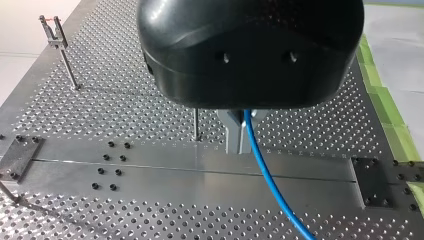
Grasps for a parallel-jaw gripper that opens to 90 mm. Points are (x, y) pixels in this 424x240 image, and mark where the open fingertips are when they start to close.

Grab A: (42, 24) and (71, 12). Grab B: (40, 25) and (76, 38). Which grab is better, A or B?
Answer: B

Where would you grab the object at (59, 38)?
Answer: [[36, 34], [71, 29]]

